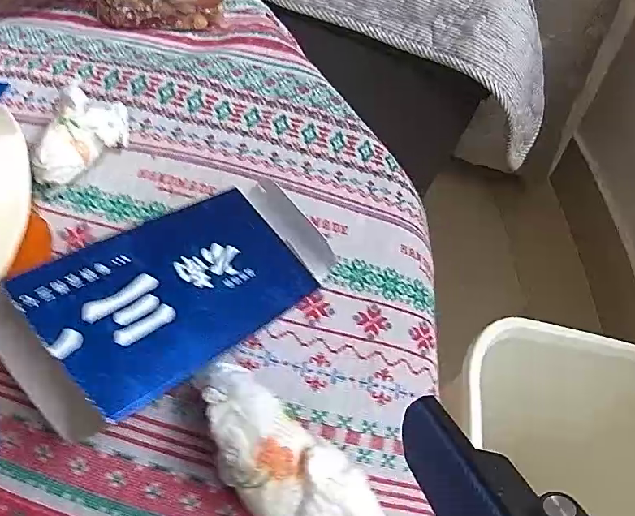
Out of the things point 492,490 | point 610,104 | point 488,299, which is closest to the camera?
point 492,490

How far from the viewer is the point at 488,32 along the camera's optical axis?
0.370 m

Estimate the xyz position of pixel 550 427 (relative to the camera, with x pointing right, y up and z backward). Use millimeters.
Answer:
(194, -131, -355)

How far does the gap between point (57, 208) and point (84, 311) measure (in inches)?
4.22

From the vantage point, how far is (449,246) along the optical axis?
0.667 meters

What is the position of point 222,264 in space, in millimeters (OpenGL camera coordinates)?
(-34, -2, -175)

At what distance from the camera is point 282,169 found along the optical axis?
0.275m

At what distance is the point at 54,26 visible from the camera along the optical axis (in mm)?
293

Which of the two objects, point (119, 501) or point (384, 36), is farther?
point (384, 36)

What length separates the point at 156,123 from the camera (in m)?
0.272

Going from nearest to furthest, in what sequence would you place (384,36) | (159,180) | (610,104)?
1. (159,180)
2. (384,36)
3. (610,104)

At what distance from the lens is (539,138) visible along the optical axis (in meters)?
0.660

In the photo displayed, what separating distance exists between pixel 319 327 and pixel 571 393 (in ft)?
0.697

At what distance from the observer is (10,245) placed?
171mm

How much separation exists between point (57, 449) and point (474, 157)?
69.3 cm

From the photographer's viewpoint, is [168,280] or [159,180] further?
[159,180]

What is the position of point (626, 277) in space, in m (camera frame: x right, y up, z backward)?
(0.480, -0.026, -0.660)

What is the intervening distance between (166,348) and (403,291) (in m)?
0.140

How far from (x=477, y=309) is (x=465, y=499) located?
1.864 ft

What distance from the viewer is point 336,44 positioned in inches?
16.79

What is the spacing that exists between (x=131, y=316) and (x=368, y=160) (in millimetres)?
197

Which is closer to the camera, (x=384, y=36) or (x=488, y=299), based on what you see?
(x=384, y=36)

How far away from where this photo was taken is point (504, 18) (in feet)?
1.207
